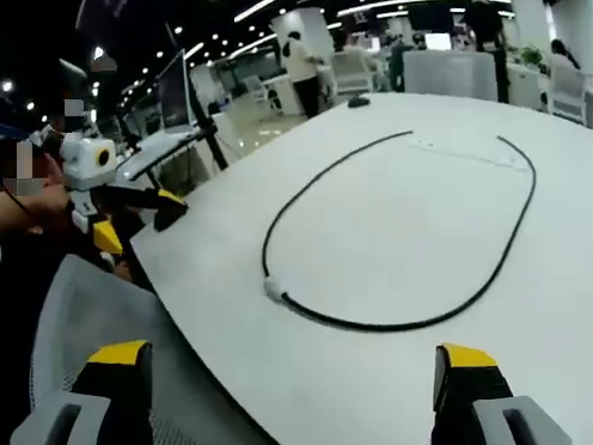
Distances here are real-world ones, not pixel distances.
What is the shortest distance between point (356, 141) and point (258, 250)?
0.35 meters

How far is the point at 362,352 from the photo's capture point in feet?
0.68

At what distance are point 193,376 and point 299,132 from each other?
2.117 feet

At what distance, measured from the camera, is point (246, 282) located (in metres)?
0.31

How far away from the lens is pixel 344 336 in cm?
22.6

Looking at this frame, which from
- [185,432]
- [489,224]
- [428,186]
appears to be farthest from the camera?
[428,186]

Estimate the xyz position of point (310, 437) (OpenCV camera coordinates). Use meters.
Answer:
(0.014, 0.180, 0.155)

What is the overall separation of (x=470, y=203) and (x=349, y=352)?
0.894 ft

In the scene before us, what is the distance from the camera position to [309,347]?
22.6cm

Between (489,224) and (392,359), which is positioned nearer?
(392,359)

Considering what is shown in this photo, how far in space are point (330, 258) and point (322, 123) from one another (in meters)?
0.52

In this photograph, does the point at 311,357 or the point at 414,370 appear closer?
the point at 414,370

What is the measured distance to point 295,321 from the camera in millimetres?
254

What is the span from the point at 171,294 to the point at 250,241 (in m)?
0.14

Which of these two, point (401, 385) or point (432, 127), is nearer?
point (401, 385)

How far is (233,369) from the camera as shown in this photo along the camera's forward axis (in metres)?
0.22

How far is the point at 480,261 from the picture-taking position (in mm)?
238

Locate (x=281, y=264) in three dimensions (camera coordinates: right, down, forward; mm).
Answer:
(-19, 55, 322)

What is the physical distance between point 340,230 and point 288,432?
0.26 meters

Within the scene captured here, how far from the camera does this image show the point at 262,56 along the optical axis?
181.98 inches

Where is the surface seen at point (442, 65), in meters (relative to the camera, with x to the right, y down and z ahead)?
(0.656, -0.691, 0.818)

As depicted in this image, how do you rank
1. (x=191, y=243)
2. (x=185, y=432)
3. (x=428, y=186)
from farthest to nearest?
(x=191, y=243) > (x=428, y=186) > (x=185, y=432)

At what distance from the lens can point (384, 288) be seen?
25.5 centimetres
